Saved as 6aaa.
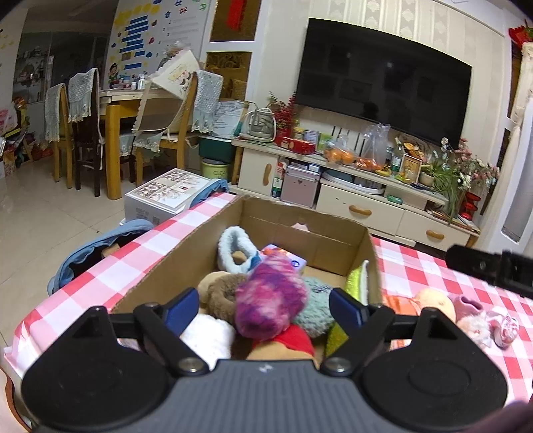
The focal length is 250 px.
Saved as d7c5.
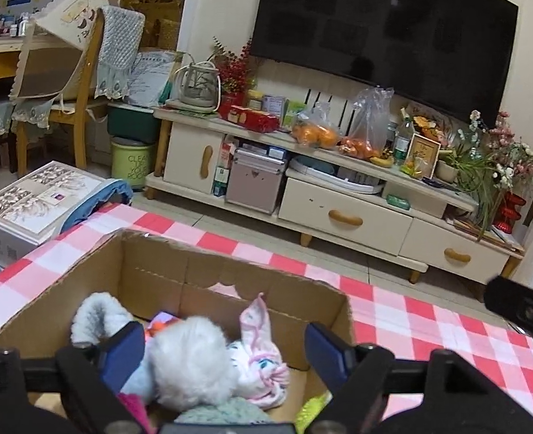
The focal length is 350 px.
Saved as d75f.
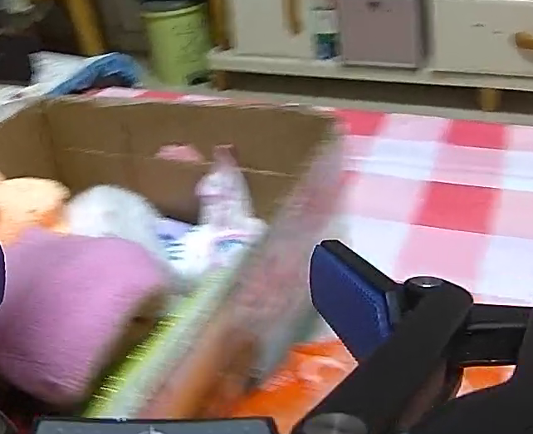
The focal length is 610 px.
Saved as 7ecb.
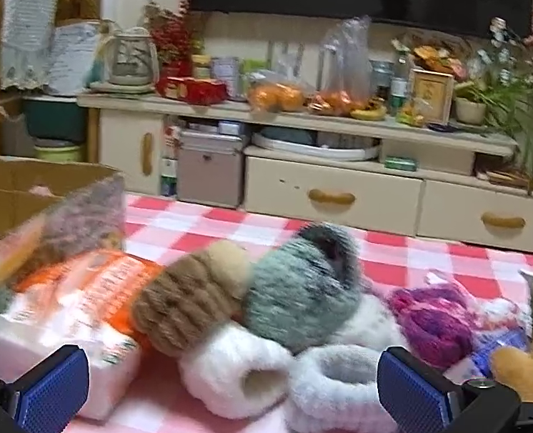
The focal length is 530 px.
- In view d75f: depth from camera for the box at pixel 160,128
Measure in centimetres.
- 35.6 centimetres
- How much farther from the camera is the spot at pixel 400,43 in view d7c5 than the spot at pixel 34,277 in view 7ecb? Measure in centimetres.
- 91.9 centimetres
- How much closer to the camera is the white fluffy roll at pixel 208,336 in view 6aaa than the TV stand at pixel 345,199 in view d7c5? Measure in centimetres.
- 111.6 centimetres
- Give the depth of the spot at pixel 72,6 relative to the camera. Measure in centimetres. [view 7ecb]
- 192.5 centimetres
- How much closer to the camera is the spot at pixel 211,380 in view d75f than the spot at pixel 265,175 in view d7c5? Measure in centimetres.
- 115.3 centimetres
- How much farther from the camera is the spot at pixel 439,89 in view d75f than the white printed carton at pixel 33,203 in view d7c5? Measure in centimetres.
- 96.9 centimetres
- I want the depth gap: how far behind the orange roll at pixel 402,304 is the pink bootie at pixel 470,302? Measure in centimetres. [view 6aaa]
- 4.3 centimetres
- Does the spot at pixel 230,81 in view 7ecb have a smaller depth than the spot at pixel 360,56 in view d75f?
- No
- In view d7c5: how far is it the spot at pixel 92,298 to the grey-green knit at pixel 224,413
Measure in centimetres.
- 13.5 centimetres
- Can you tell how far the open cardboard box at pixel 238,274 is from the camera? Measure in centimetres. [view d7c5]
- 28.9 centimetres
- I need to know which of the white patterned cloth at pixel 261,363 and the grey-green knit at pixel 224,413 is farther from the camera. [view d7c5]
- The white patterned cloth
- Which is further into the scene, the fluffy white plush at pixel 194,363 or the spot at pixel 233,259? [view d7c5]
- The spot at pixel 233,259
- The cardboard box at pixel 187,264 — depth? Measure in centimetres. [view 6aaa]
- 26.9 centimetres
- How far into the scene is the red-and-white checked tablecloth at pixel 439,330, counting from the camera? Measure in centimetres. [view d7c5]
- 42.5 centimetres
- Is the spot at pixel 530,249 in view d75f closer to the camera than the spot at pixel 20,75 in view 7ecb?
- Yes
